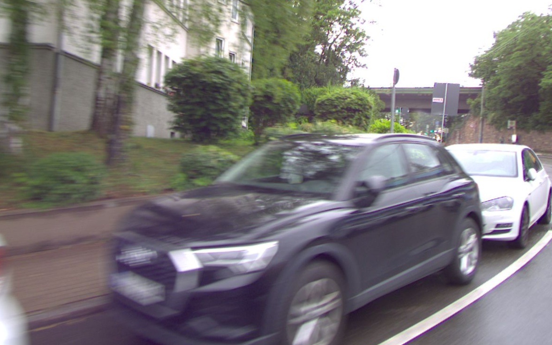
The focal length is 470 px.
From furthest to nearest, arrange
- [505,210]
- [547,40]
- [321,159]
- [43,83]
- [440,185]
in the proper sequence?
1. [547,40]
2. [43,83]
3. [505,210]
4. [321,159]
5. [440,185]

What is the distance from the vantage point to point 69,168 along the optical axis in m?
5.60

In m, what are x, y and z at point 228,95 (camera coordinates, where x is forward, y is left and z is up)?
(10.10, 1.06, 1.64)

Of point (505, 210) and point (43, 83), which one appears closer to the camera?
point (505, 210)

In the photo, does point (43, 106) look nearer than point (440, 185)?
No

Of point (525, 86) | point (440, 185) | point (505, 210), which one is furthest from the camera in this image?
point (525, 86)

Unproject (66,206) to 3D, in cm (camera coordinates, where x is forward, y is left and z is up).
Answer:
(554, 256, -40)

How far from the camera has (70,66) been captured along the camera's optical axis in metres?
10.5

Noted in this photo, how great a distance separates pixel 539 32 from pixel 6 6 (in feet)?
168

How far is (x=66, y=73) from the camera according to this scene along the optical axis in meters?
10.4

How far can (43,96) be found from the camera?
968 cm

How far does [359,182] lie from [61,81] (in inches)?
348

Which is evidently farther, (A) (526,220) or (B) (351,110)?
(B) (351,110)

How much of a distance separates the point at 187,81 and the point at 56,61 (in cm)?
305

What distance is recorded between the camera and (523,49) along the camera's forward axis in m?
49.1

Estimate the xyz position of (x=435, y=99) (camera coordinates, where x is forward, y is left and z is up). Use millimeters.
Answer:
(24363, -8072, 3629)

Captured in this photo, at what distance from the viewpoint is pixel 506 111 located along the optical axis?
2450 inches

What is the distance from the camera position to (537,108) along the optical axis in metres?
57.0

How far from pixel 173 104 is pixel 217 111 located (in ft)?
3.91

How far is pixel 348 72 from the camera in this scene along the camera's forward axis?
207ft

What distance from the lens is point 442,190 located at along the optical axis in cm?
465

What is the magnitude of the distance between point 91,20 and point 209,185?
3.00 metres

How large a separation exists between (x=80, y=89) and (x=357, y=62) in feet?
177
